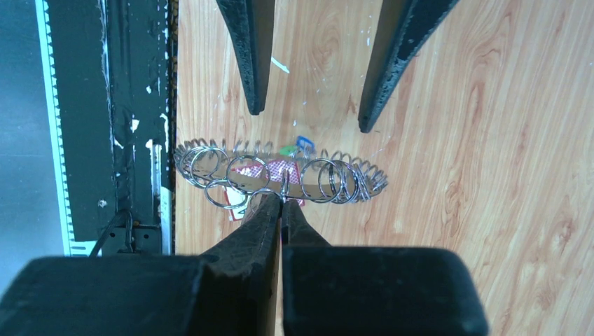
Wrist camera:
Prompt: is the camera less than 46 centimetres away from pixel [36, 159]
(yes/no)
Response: yes

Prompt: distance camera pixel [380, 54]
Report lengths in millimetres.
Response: 111 millimetres

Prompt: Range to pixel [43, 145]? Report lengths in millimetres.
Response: 340 millimetres

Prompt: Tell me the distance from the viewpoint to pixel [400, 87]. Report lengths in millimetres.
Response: 361 millimetres

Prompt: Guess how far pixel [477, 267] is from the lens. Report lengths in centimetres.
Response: 44.0 centimetres

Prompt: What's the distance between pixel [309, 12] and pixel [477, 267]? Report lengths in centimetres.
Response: 42.1 centimetres

